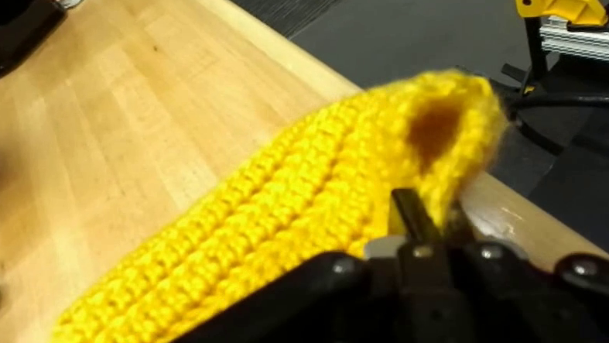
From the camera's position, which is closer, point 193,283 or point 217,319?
point 217,319

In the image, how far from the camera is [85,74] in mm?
500

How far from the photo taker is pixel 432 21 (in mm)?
2163

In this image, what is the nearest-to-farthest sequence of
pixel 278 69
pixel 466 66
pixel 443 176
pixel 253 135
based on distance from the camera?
pixel 443 176 → pixel 253 135 → pixel 278 69 → pixel 466 66

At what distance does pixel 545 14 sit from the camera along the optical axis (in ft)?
1.700

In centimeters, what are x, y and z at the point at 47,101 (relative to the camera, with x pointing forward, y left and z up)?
(49.4, 21.9, 6.0)

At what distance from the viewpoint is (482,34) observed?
78.11 inches

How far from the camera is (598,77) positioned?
20.25 inches

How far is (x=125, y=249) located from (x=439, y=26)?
78.45 inches

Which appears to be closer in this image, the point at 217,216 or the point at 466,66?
the point at 217,216

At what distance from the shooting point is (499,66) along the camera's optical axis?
183.5 centimetres

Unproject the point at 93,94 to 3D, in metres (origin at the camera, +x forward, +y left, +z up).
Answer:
(0.467, 0.171, 0.062)

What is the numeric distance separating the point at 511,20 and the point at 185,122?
1852 mm

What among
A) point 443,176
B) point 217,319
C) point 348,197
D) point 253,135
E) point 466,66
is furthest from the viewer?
point 466,66

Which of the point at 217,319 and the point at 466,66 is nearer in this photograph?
the point at 217,319

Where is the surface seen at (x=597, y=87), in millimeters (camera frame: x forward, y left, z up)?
(509, -268, 77)

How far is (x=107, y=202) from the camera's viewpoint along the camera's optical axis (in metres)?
0.356

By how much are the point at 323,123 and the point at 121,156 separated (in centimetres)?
20.5

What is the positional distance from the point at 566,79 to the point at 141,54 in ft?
1.284

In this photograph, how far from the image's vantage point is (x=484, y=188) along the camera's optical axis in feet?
0.800

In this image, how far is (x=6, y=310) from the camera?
0.323 meters

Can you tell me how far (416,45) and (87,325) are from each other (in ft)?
6.630

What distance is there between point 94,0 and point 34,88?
6.12 inches
